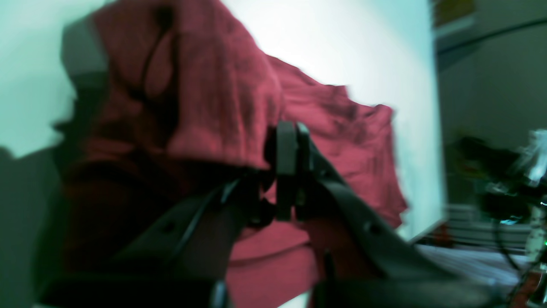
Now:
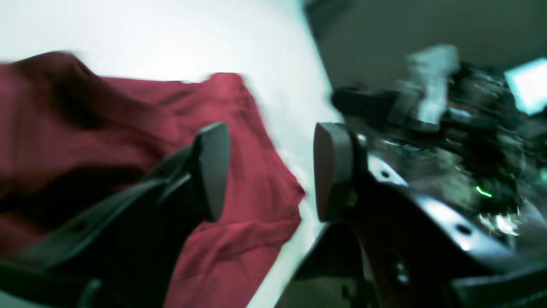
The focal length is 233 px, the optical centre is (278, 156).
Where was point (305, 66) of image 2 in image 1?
[428, 105]
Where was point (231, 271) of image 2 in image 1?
hidden
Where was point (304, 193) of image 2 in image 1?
[407, 198]
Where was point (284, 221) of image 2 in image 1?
[393, 208]
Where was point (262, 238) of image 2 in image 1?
[381, 209]
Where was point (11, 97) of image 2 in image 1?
[328, 91]
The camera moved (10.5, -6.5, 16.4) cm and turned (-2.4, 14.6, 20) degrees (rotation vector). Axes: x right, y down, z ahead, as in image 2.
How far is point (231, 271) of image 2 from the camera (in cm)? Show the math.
Match in image 1: hidden, so can't triangulate
Depth ≈ 21.2 cm
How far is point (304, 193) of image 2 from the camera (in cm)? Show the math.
Match in image 1: (407, 198)
Lens distortion: small
Without the rotation = (407, 198) rotated by (2.4, -14.6, -20) degrees = (343, 152)
Shift in y = 152 - 193 = -41 px
Pixels from centre = 152 - 156 = -4 px
Depth = (focal length · move down - pixels from centre · move ahead) / shift = (233 · (-6.5) - (-4) · 16.4) / (-41) = (-1514.5 - (-65.6)) / (-41) = -1448.9 / (-41) = 35.3 cm
